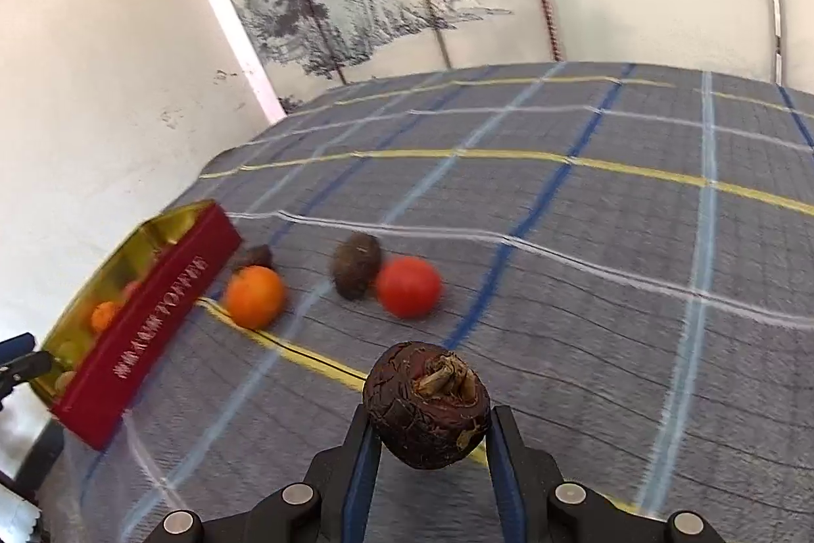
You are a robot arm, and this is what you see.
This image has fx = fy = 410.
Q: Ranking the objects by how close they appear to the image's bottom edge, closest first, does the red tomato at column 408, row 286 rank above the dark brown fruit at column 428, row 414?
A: no
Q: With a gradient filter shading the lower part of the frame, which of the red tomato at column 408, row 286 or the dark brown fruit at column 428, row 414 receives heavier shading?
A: the dark brown fruit
